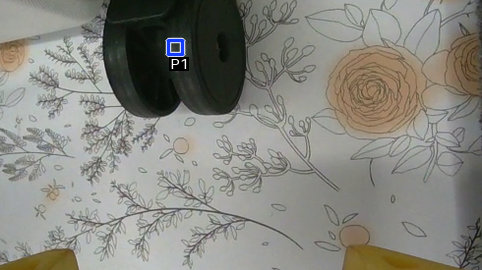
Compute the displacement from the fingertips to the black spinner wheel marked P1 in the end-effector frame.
Left 12 mm, then up 36 mm, then forward 69 mm.
